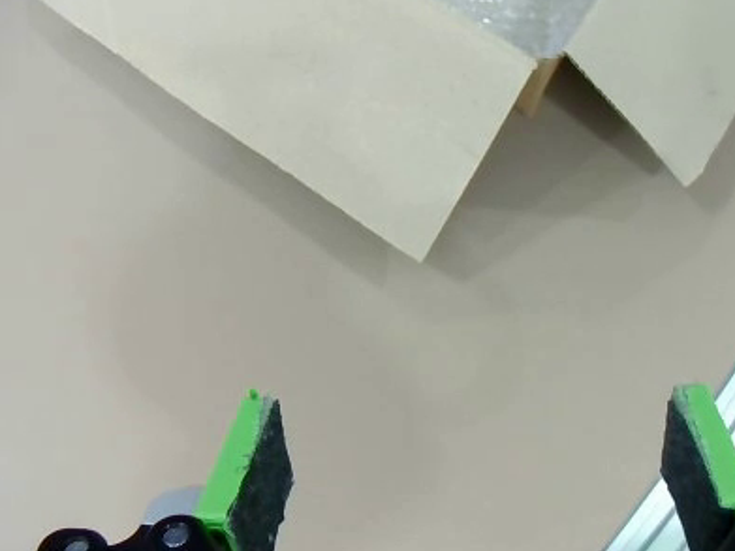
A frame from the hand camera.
What's the straight distance from the surface at (x=322, y=157) over to the surface at (x=350, y=247)?
=> 6.4 centimeters
Estimate the camera's range to the surface at (x=160, y=303).
=> 43.0 centimeters
What's the difference between how far the surface at (x=76, y=422) is and how far the surface at (x=265, y=113) is from the camera?
=> 6.3 centimeters
depth from camera for the surface at (x=262, y=155)
=> 42.1 centimeters
